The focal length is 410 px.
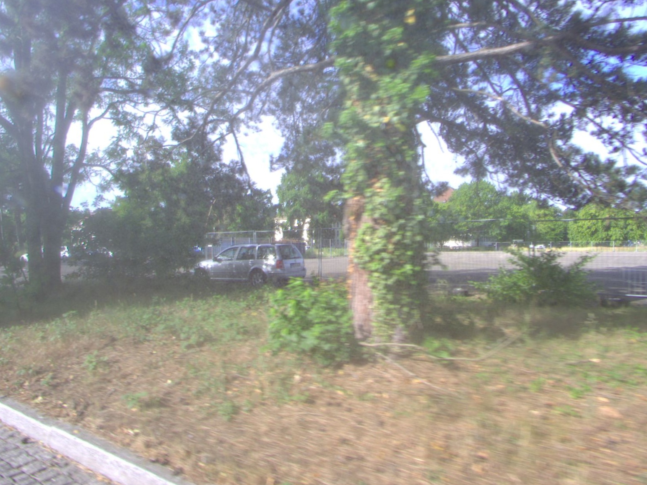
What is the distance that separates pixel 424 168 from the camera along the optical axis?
13.2 feet

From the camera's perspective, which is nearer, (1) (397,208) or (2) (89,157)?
(1) (397,208)

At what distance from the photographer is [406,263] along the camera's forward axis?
3903 millimetres

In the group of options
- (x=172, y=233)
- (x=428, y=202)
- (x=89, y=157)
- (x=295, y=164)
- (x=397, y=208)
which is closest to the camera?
(x=397, y=208)

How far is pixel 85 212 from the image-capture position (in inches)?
382

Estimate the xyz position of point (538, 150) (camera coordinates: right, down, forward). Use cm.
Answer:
(596, -245, 1157)

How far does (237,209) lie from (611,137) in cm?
969

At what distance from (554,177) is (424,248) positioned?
9185 millimetres

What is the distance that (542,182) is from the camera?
491 inches

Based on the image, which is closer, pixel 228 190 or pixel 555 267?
pixel 555 267

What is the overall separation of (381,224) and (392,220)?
107 millimetres

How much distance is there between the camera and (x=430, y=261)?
419 cm

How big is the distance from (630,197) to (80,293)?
12.8 metres

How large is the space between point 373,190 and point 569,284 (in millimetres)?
7123

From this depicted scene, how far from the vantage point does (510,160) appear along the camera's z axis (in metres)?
13.4

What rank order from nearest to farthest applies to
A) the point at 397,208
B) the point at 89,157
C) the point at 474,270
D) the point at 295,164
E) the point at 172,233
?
1. the point at 397,208
2. the point at 172,233
3. the point at 295,164
4. the point at 89,157
5. the point at 474,270

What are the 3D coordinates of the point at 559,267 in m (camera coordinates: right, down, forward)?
(5.14, 0.52, 9.06)

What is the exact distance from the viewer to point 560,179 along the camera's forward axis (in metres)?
10.4

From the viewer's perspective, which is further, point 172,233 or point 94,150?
point 94,150

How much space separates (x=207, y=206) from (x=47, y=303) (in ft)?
15.1

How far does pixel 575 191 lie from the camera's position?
36.4ft

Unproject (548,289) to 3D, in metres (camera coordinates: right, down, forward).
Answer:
(4.81, 0.98, 8.88)

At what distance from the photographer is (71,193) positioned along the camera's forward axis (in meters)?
11.3
